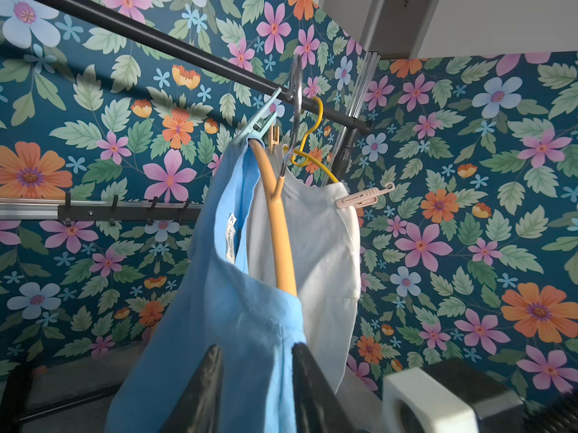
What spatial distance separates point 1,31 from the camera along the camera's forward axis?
11.91 inches

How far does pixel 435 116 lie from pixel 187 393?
846 mm

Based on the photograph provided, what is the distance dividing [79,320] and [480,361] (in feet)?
3.32

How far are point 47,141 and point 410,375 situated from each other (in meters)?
0.58

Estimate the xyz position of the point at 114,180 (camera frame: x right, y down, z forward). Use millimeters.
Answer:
(-368, -72, 471)

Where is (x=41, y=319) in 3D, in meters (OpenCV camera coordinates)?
(-0.555, 0.216, 0.477)

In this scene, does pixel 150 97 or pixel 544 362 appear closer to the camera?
pixel 150 97

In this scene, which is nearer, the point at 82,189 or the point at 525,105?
the point at 82,189

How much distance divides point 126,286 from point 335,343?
53.2cm

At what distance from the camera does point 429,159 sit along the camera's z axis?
0.74 m

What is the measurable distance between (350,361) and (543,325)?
53.2 centimetres

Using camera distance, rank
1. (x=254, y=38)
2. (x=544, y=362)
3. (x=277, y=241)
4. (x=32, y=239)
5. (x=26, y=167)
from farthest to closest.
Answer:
(x=544, y=362), (x=254, y=38), (x=32, y=239), (x=26, y=167), (x=277, y=241)

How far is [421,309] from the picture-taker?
0.76 metres

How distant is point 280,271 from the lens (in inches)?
5.27

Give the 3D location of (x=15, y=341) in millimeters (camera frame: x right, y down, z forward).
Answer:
(-599, 257, 458)

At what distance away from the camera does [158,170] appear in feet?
1.71

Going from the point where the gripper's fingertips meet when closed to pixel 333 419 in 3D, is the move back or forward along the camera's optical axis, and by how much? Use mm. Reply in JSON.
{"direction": "back", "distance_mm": 32}

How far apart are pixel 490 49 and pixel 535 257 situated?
19.63 inches

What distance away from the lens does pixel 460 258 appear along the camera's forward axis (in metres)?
0.70

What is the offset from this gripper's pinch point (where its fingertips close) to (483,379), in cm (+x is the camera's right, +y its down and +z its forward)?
(10.1, 2.0, 2.9)

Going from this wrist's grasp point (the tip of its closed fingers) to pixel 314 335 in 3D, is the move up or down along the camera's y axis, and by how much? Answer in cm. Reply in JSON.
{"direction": "down", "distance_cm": 13.4}

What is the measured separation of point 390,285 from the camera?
0.82 metres

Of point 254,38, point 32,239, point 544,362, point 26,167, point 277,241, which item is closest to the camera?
point 277,241

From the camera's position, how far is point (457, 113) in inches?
27.35

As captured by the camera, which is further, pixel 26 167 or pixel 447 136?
pixel 447 136

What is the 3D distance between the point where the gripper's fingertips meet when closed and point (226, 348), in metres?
0.03

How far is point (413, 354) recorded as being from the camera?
2.564ft
